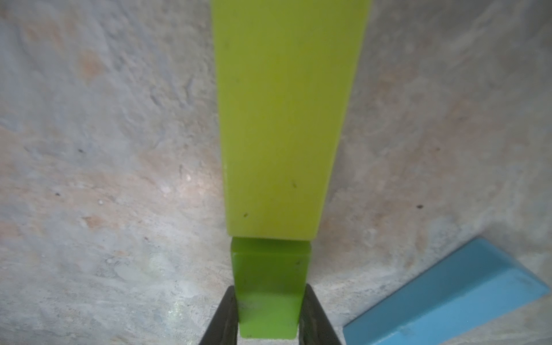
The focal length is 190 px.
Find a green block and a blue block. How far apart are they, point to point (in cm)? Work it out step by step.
Green block: pixel (269, 262), depth ≈ 6.8 cm
Blue block: pixel (478, 284), depth ≈ 7.7 cm
Difference in the image plane ≈ 8.4 cm
Depth difference = 7.7 − 6.8 = 0.9 cm
Distance = √(difference in the image plane² + depth difference²) = √(8.4² + 0.9²) = 8.4 cm
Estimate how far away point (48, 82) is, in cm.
5.8
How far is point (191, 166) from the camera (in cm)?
7.0
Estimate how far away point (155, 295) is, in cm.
11.1
